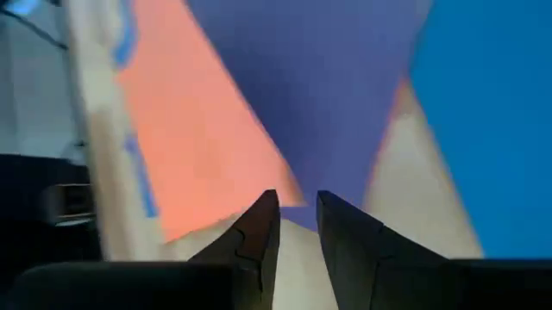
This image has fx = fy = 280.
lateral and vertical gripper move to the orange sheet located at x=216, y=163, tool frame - 7.5 cm to the left, 6.1 cm down
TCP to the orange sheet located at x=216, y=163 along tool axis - 19.2 cm
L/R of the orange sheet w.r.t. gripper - Left
